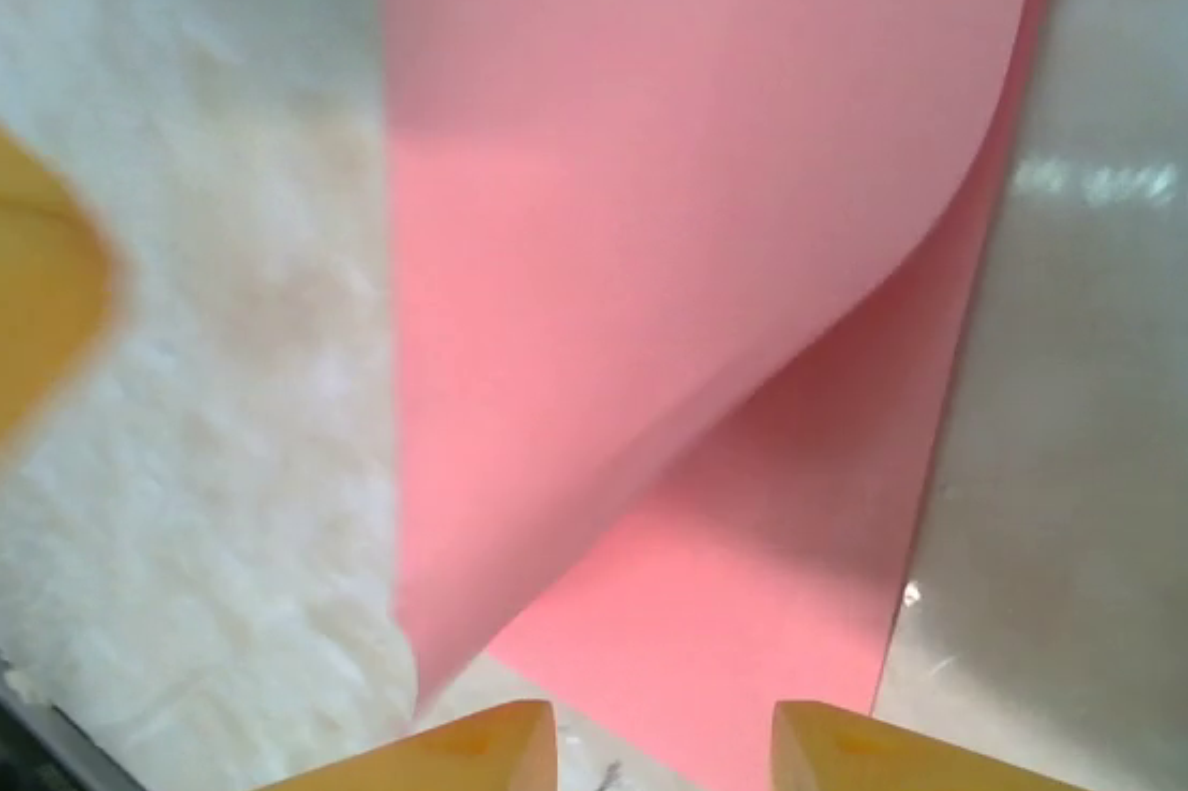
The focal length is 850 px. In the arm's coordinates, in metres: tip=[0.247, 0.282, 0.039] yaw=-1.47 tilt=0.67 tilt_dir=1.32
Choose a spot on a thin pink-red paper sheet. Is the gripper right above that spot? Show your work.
Thin pink-red paper sheet: at (700, 133)
Spot straight below the gripper: (786, 640)
Error right in the picture ≈ -0.012 m
Error up in the picture ≈ 0.067 m
Picture right, in the arm's axes = (cos(yaw), sin(yaw)) = (cos(-1.47), sin(-1.47)) = (0.101, -0.995)
Picture up, in the arm's axes = (-sin(yaw), cos(yaw)) = (0.995, 0.101)
Move = error right × picture right + error up × picture up = -0.012 × (0.101, -0.995) + 0.067 × (0.995, 0.101) = (0.065, 0.019) m
Target = tip + move = (0.247, 0.282) + (0.065, 0.019) = (0.312, 0.301) m
Distance to move = √(0.065² + 0.019²) = 0.068 m
Lined up (within 0.02 m)? 0.068 ≥ 0.02, so no
